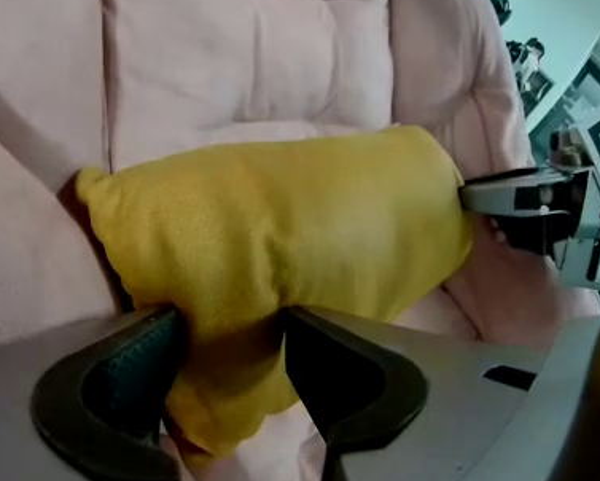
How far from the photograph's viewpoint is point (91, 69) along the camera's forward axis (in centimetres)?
7.5

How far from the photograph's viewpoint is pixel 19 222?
47mm

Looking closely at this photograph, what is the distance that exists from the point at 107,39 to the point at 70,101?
56 mm

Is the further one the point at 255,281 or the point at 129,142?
the point at 129,142

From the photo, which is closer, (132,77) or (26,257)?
(26,257)

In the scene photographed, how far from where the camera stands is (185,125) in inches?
5.53

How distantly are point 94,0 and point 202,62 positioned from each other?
0.083 meters

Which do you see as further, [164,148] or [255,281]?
[164,148]

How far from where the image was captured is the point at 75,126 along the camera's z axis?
0.077 metres

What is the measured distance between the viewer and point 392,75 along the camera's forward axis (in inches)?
10.73

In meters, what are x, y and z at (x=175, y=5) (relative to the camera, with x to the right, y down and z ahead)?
(-0.073, -0.156, 0.098)

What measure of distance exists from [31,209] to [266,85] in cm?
20.0

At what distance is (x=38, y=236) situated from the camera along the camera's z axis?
5.5cm

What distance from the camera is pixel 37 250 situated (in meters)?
0.053

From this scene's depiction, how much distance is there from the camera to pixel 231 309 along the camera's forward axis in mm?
91

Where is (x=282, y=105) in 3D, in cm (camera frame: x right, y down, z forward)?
(-1.2, -13.2, 21.6)

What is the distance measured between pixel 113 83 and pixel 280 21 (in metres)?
0.162
